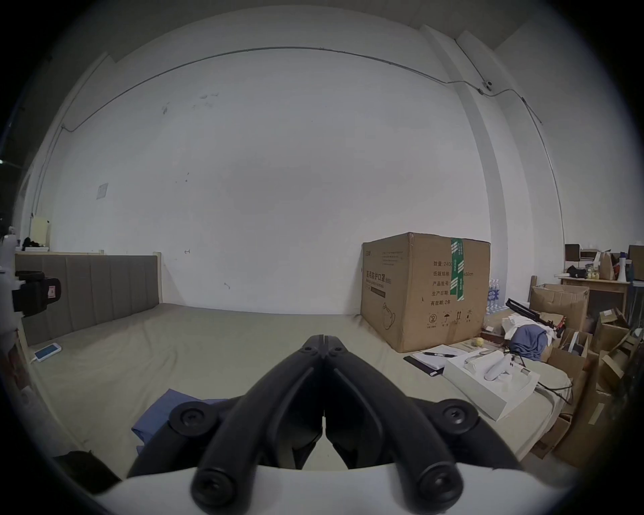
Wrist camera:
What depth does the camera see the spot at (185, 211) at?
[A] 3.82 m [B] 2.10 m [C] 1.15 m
C

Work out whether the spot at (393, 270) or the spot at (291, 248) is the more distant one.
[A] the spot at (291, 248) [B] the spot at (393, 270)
A

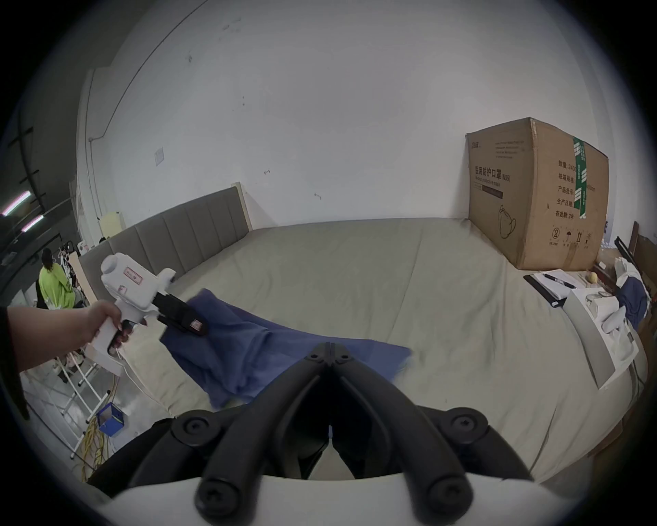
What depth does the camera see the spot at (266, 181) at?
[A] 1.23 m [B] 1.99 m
A

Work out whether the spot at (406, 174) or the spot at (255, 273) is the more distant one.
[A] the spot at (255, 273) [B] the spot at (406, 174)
B

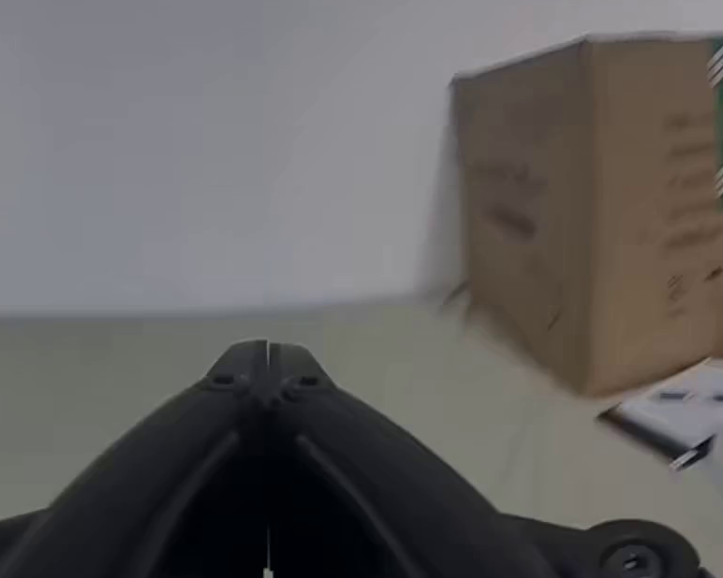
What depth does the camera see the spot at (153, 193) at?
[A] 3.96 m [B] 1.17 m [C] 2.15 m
B

